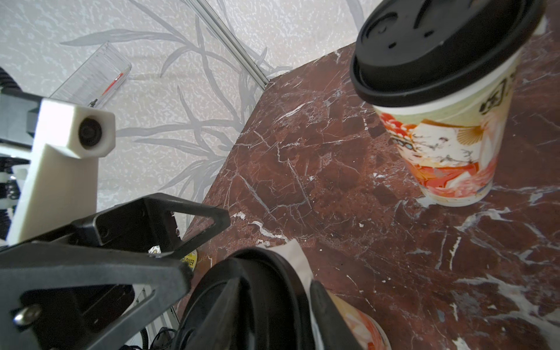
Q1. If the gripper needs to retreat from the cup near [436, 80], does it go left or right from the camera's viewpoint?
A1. Left.

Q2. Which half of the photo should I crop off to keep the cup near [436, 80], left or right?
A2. Left.

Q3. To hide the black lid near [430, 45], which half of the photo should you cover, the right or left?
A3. Right.

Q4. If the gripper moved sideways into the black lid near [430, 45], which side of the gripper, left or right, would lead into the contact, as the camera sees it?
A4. Right.

